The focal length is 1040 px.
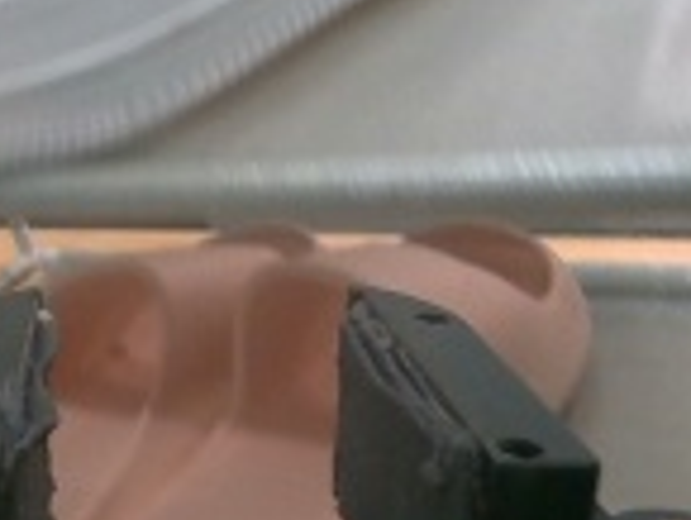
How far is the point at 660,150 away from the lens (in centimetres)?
16.4

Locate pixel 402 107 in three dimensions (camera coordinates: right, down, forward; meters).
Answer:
(0.010, -0.029, 0.208)

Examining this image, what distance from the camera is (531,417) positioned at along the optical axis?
0.082 meters

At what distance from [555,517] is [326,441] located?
29.7 cm

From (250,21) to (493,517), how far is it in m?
0.176

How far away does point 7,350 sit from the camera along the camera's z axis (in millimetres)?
87

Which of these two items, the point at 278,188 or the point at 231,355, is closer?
the point at 278,188

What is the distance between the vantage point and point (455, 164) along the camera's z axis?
0.172 meters

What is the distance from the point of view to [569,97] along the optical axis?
0.637 ft

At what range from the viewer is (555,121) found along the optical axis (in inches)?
7.29

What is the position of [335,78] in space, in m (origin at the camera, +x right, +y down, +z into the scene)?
(-0.003, -0.039, 0.233)

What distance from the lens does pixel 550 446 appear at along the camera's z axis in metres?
0.079

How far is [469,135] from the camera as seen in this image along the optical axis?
187 mm

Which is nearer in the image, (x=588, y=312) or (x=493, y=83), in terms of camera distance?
(x=493, y=83)

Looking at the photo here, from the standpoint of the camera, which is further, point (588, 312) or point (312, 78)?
point (588, 312)

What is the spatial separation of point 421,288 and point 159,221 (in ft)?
0.629

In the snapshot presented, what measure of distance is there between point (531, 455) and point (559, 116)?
11.7cm

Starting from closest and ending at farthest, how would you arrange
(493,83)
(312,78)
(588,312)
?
(493,83), (312,78), (588,312)

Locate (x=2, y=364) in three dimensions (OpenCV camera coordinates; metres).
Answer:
(-0.029, 0.009, 0.084)

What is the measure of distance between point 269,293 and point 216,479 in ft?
0.236

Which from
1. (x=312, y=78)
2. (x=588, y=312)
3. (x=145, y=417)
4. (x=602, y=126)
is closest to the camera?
(x=602, y=126)

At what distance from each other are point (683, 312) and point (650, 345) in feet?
0.078

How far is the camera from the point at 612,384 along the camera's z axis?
1.350 ft
